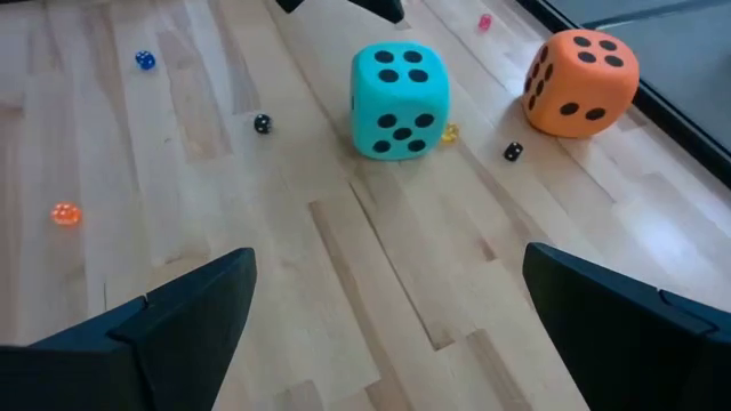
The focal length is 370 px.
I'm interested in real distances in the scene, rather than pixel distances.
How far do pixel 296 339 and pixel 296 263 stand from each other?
0.06 meters

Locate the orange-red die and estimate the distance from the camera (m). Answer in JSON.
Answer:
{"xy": [580, 83], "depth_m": 0.342}

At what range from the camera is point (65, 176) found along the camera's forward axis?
330mm

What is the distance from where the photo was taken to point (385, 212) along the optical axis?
333mm

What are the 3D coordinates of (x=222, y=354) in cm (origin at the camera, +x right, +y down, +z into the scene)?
(-3.3, 3.5, 8.7)

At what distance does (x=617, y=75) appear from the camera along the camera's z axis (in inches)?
13.19

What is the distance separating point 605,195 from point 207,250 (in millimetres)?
371

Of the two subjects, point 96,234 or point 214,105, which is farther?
point 214,105

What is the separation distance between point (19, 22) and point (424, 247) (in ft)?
1.77

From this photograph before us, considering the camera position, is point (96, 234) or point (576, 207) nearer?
point (96, 234)

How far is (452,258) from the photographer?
0.31 meters

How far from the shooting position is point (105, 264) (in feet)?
0.95

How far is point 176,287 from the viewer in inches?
3.09

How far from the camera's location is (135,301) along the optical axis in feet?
0.24

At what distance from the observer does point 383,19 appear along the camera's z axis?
49.5 centimetres

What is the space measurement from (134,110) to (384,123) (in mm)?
260

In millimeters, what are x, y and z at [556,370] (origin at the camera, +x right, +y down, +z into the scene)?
(141, 122, 270)

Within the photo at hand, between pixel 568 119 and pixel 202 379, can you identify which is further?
pixel 568 119
